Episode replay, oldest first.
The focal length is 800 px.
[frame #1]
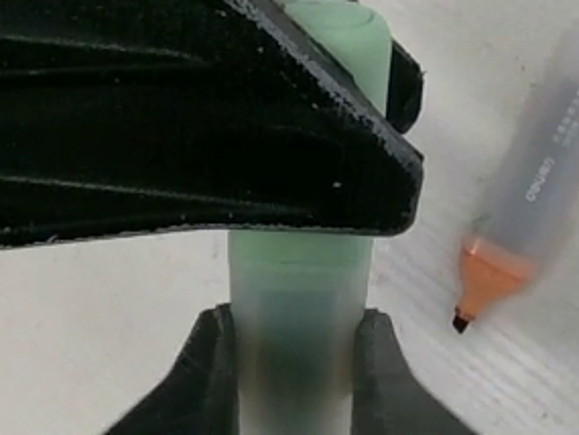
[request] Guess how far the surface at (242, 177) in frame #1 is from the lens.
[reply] 10.3 cm
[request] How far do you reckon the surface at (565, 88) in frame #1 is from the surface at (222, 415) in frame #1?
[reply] 17.5 cm
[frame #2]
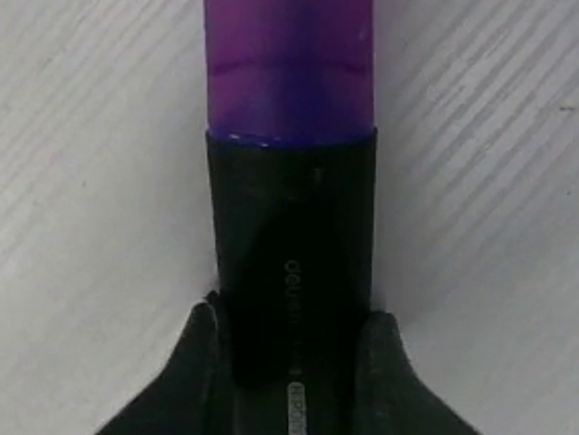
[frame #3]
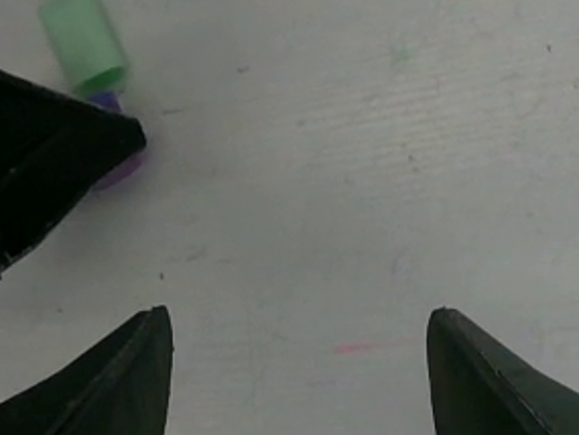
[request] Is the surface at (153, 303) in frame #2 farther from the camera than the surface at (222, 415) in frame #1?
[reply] Yes
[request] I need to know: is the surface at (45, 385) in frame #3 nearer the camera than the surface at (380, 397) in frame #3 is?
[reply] Yes
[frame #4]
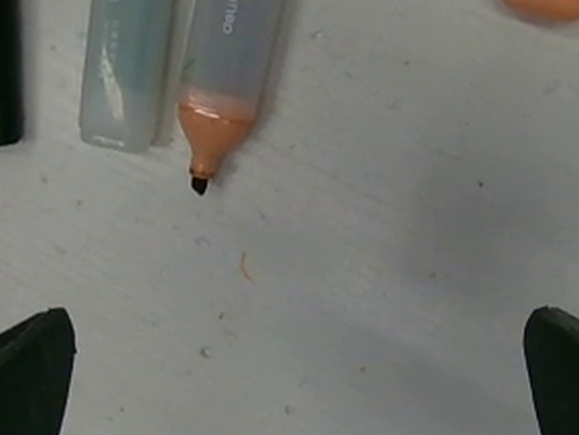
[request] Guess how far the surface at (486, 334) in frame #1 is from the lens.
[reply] 25.7 cm
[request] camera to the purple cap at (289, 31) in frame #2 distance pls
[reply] 11.6 cm
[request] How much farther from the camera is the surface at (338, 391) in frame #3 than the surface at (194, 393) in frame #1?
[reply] 20.9 cm
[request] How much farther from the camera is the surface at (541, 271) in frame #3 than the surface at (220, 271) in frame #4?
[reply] 4.8 cm
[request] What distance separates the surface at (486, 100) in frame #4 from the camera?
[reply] 21.6 cm
